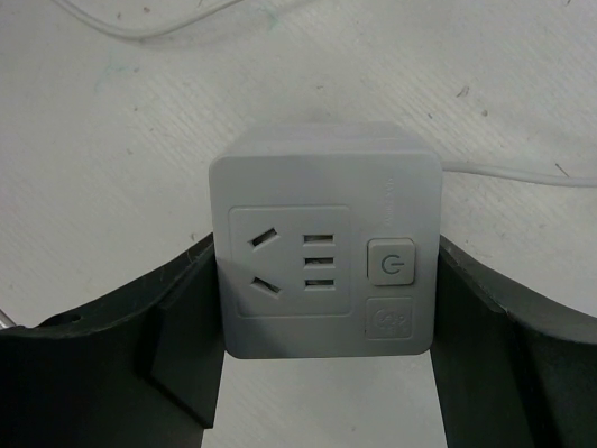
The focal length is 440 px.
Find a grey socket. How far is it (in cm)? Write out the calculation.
Location: (323, 180)
Endpoints: (215, 243), (439, 238)
Apparent size = √((439 − 215)² + (243 − 238)²) = 224 px
Actual size ≈ 5.5 cm
Distance from the camera = focal length × actual size / apparent size = 440 × 5.5 / 224 = 10.8 cm
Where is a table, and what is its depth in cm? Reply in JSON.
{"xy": [77, 134], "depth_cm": 24.0}
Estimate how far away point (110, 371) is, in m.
0.065
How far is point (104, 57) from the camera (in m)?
0.235
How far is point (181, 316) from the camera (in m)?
0.093
